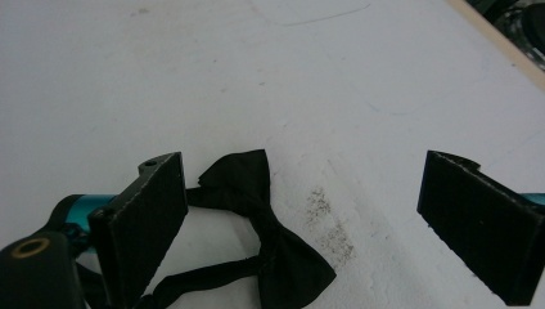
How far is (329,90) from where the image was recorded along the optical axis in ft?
0.797

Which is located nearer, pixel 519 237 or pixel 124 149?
pixel 519 237

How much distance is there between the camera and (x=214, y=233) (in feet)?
0.566

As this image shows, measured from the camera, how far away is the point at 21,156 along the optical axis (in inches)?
6.84

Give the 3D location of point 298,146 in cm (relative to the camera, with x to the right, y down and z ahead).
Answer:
(2.0, -0.6, 21.2)

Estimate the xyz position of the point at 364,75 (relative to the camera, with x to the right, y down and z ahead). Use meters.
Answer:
(0.086, -0.073, 0.259)

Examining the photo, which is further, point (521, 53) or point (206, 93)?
point (521, 53)

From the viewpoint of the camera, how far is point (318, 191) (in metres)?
0.197

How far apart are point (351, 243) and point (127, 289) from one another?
15.0cm

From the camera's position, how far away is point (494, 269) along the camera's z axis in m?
0.068

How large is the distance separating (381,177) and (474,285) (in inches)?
3.62

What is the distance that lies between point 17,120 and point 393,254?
0.266 m

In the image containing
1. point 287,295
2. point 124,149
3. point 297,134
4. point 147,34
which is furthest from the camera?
point 147,34

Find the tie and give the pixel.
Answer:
[264,225]

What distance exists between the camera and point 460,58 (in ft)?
0.974

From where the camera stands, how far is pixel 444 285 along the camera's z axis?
7.16 inches

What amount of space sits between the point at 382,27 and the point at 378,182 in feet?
0.603

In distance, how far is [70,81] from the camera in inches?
8.02
